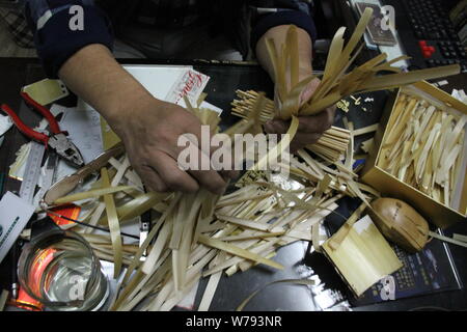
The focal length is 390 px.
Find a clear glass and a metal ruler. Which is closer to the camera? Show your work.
Clear glass: pixel (62, 272), depth ≈ 45.7 cm
Metal ruler: pixel (32, 171), depth ≈ 51.8 cm
Depths: 45.7 < 51.8
Answer: clear glass
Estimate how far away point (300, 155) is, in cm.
55.3
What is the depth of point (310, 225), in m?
0.522
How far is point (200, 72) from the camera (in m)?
0.625
